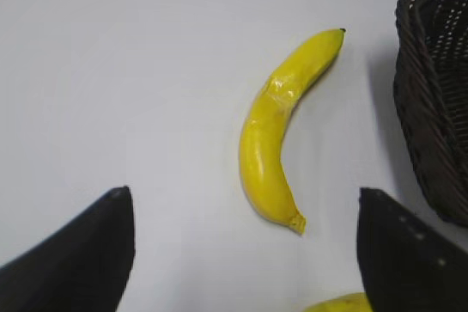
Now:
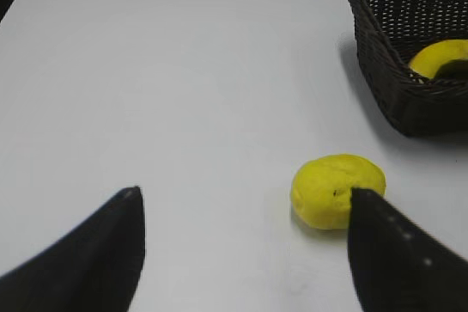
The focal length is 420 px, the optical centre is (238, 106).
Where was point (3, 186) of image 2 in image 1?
out of view
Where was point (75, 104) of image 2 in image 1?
out of view
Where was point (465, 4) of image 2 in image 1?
out of view
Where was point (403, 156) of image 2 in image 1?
hidden
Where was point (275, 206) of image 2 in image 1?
out of view
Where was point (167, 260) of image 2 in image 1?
out of view
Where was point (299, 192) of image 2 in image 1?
out of view
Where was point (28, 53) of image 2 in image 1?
out of view
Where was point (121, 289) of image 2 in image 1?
on the gripper
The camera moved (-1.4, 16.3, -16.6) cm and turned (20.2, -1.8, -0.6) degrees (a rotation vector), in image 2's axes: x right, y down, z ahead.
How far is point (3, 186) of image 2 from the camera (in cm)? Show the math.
Same point in image 1: out of view, so can't triangulate
Estimated depth ≈ 41.1 cm
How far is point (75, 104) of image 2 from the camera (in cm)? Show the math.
Same point in image 1: out of view, so can't triangulate
Estimated depth ≈ 48.7 cm
